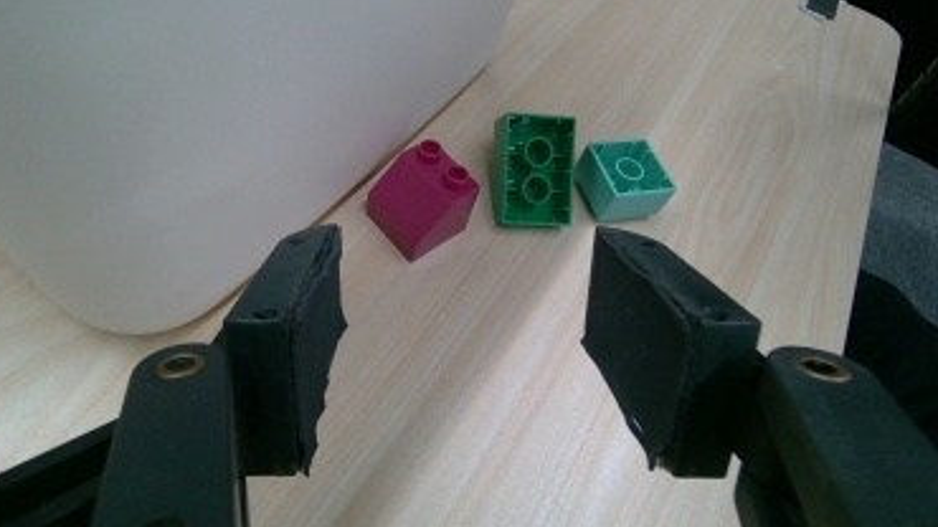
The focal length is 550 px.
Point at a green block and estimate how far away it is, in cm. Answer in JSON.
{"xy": [536, 168], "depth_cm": 24.2}
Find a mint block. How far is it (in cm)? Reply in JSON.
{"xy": [627, 178], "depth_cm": 24.4}
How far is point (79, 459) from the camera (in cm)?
6.4
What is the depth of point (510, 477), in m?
0.186
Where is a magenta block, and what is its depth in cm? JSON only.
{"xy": [427, 201], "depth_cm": 21.6}
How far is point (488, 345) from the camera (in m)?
0.212
